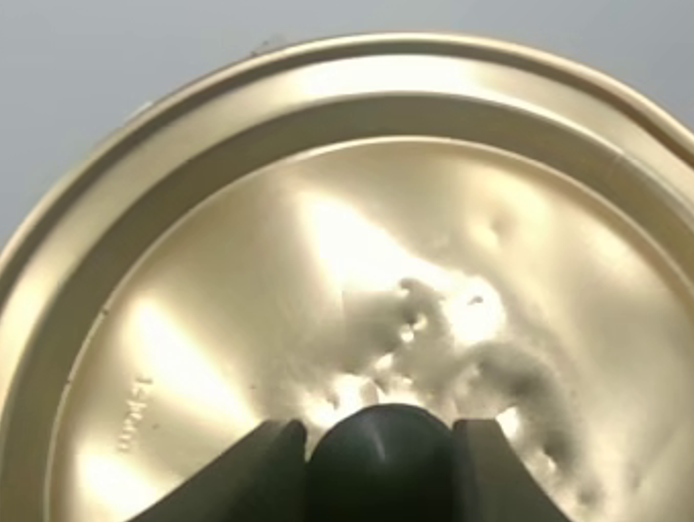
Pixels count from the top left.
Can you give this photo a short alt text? Dented gold metal disc seen from a gripper camera
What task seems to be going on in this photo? A gripper seems to be handling or pressing on a round, dented metal object.
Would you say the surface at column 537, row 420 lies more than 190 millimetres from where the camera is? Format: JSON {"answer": false}
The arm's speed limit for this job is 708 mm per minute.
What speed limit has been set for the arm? The arm's speed limit is 708 mm per minute.
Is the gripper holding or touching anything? A dark rounded object sits between the gripper's jaws, but it isn't clear whether they are gripping it.
